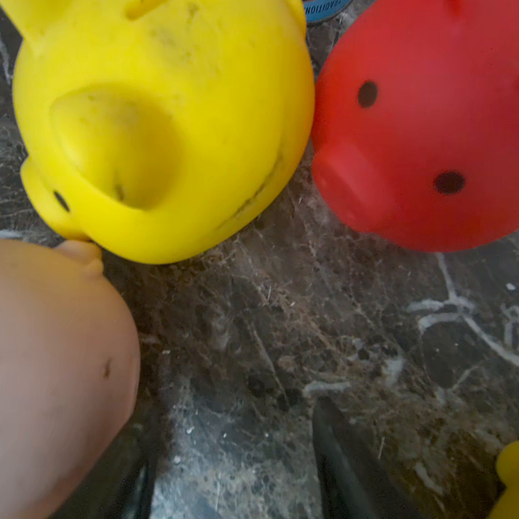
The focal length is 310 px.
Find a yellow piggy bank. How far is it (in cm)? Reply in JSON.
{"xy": [164, 88], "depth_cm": 8.2}
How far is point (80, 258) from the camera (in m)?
0.122
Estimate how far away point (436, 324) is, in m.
0.160
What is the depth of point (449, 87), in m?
0.087
